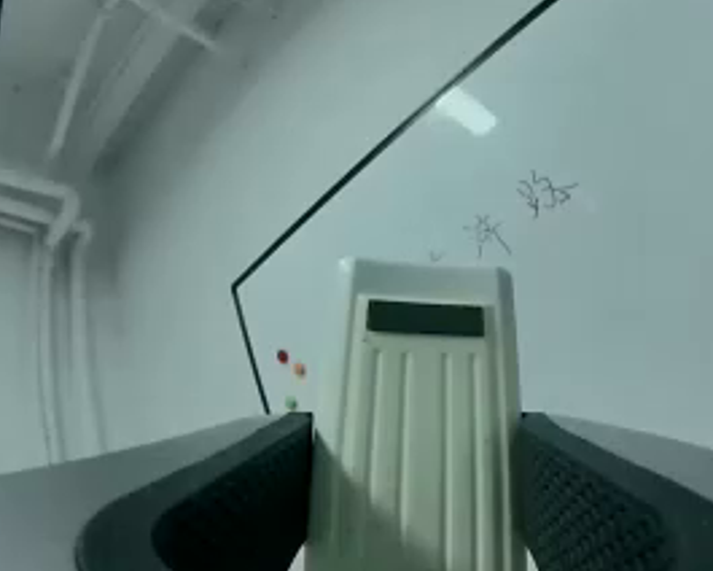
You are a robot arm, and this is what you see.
[request] Depth check: is pixel (361, 499) in front of pixel (604, 502) from the camera's point of view? Yes or no?
[reply] No
[request] Between pixel (87, 192) and the eraser located at (418, 480), how far is it? Round it.
[reply] 313 cm
[request] Check: the eraser located at (418, 480) nearer than 20 cm to camera? Yes or no?
[reply] Yes
[request] Is the camera more than 300 cm away from pixel (386, 57)? Yes or no?
[reply] No
[request] Need to know if pixel (189, 98) is further from the camera than pixel (318, 52). Yes or no?
[reply] Yes
[request] How much more remote from the camera is pixel (87, 192) than pixel (316, 292)? Round it.
[reply] 168 cm
[request] What is the distance between pixel (318, 52) and pixel (604, 502), measured point to point? Round it.
[reply] 170 cm
